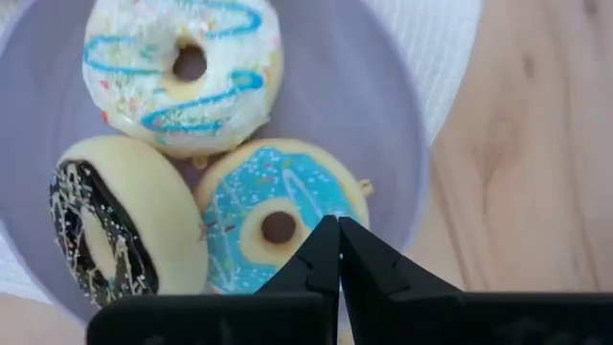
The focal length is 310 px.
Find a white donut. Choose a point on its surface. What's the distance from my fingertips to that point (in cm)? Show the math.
Where the fingertips would meet: at (337, 227), depth ≈ 10.9 cm
White donut: at (194, 118), depth ≈ 12.5 cm
Ahead = object depth − fingertip depth = 12.5 − 10.9 = 1.6 cm
Right of the fingertips ≈ -5.5 cm
Down from the fingertips ≈ -4.1 cm
Total distance = √(ahead² + right² + down²) = √(1.6² + (-5.5)² + (-4.1)²) = 7.0 cm
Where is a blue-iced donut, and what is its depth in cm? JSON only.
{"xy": [278, 185], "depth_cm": 12.8}
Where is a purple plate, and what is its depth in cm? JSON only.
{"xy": [348, 106], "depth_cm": 14.6}
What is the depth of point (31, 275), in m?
0.15
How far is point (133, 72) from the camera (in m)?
0.12
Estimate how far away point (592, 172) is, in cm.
16.1
